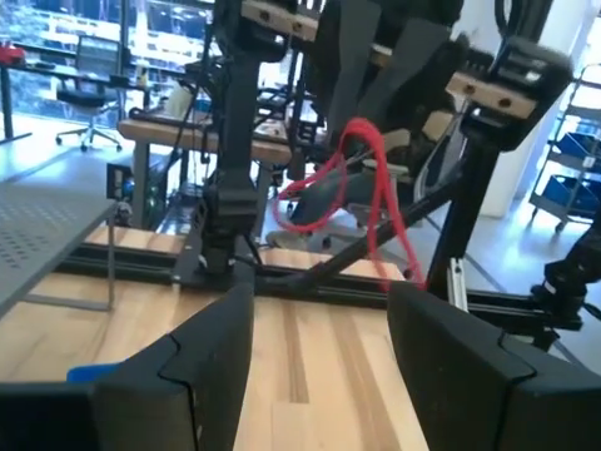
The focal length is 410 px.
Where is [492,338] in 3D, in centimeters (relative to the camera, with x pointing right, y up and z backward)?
(3.4, -2.0, -7.3)

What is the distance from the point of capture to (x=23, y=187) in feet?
1.565

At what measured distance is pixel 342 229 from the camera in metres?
2.944

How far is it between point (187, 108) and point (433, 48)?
1.984 metres

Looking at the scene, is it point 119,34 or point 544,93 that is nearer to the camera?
point 544,93

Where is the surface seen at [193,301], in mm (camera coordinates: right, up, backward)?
(-158, -112, -593)

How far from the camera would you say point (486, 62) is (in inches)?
8.55

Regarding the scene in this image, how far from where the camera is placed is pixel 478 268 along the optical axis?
292.2 cm

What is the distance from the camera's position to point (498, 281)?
2.792 meters

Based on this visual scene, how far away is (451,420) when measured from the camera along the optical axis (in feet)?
0.247

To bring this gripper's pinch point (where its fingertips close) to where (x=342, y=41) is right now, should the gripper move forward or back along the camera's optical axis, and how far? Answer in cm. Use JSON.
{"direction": "forward", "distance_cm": 9.1}

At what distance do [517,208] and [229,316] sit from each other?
15.199 feet

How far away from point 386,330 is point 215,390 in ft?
1.901

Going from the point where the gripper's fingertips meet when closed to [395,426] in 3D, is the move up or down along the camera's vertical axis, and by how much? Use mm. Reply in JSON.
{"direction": "down", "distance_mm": 199}

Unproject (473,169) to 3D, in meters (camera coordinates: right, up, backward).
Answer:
(0.247, 0.079, -0.584)

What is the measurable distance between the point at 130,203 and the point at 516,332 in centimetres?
203.2

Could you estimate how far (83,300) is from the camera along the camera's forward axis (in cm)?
54.6

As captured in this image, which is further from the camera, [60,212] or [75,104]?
[75,104]

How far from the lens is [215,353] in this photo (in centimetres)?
6.8

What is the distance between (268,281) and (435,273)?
0.270 m

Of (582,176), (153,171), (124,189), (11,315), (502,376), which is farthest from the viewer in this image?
(582,176)

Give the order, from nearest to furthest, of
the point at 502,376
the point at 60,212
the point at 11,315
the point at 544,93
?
the point at 502,376 < the point at 544,93 < the point at 60,212 < the point at 11,315

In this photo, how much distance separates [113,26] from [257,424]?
4445mm

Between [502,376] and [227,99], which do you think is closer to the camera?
[502,376]

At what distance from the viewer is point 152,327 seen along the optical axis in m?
0.520

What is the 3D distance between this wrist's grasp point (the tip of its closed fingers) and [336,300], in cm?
56.1

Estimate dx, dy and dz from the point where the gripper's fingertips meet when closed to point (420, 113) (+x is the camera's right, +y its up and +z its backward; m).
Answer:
(0.058, 0.081, -0.112)
